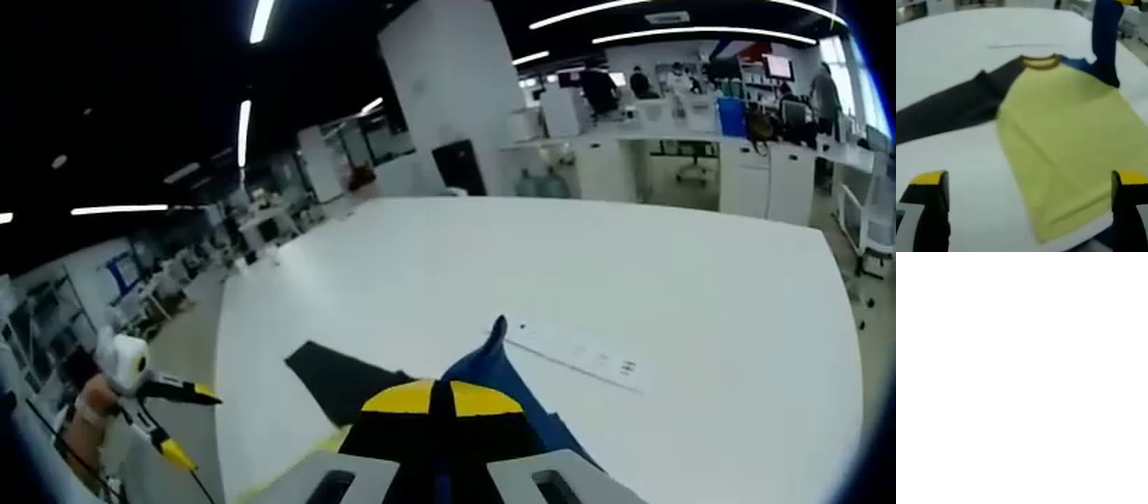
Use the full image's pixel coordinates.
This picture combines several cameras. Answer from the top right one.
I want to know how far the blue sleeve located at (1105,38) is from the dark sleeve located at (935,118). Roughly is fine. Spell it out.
Seventeen inches.

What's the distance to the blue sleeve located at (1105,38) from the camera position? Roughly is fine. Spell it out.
Twelve inches.

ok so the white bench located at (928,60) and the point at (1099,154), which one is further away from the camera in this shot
The white bench located at (928,60).

